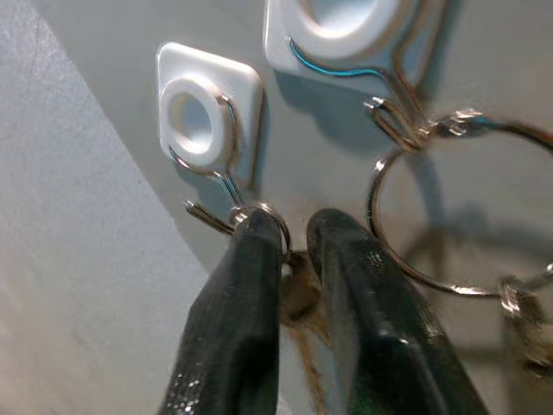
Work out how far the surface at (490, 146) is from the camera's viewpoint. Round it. 7 centimeters
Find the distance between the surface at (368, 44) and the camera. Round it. 7 centimeters
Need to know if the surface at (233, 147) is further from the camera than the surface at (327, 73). Yes
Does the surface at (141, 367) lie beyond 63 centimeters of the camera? No
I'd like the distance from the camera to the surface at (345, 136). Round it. 9 centimeters
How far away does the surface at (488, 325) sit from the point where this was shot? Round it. 9 centimeters
